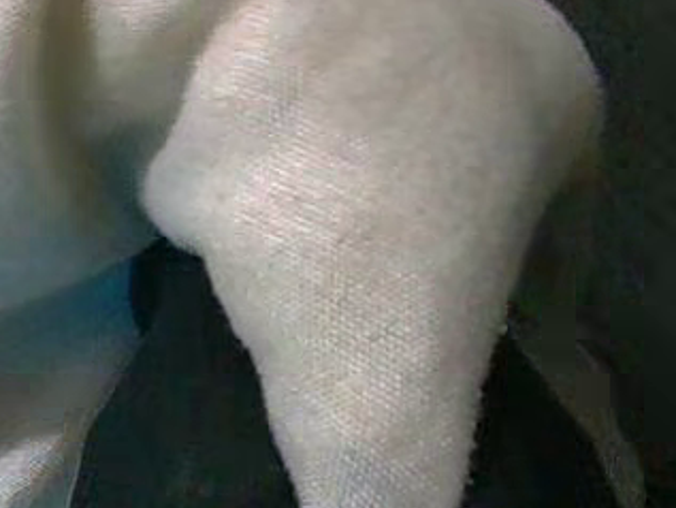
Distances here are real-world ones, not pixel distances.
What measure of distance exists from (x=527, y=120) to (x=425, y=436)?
2.4cm

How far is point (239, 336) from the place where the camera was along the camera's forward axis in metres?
0.064

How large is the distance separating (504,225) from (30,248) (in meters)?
0.037

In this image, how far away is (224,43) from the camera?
0.061 meters

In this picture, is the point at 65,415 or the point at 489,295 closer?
the point at 489,295

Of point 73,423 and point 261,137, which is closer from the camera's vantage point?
point 261,137

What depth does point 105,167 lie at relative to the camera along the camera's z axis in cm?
6.8

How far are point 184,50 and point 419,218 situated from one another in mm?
21

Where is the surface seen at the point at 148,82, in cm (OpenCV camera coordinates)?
(-1.4, -1.3, 6.3)

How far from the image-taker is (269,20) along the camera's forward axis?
6.1 cm

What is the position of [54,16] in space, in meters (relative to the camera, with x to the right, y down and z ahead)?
(-0.020, -0.017, 0.060)

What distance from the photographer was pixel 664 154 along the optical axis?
0.321m

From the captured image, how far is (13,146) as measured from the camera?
0.201 feet

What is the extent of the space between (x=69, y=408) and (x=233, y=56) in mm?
43

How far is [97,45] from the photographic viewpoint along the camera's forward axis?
62 millimetres

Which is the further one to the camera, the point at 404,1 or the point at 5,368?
the point at 5,368

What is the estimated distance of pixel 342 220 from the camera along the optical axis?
0.192ft

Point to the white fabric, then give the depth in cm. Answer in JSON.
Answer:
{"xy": [382, 334], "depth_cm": 5.9}
